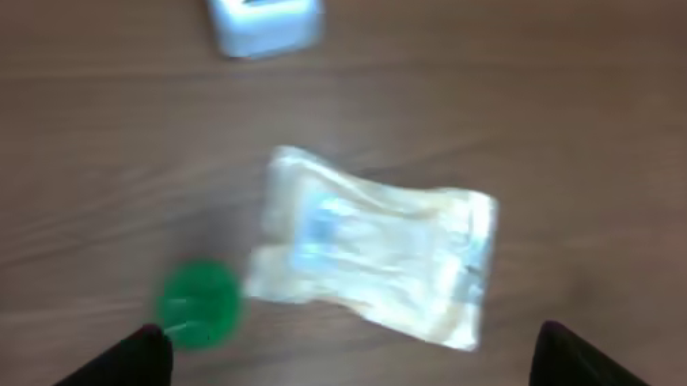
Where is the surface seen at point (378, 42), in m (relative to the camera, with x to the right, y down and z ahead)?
(0.039, -0.168, 0.493)

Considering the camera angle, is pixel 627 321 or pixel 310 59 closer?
pixel 310 59

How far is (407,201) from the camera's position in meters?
0.467

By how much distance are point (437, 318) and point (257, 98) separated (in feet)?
0.951

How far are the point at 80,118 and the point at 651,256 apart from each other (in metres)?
0.653

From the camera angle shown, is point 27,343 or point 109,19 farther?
point 109,19

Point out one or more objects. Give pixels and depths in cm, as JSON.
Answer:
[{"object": "pouch", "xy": [371, 248], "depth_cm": 44.7}]

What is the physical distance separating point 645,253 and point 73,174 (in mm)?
638

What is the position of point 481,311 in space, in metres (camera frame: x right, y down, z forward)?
(0.149, 0.128, 0.475)

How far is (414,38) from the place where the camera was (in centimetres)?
50.4

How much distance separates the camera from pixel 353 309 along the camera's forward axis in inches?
17.36

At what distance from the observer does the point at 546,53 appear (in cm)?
54.5

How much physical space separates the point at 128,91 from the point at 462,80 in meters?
0.358

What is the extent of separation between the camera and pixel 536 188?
0.513m

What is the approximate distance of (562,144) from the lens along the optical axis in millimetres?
531

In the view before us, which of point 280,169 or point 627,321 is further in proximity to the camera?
point 627,321

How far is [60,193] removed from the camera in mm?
397

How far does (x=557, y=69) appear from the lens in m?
0.545
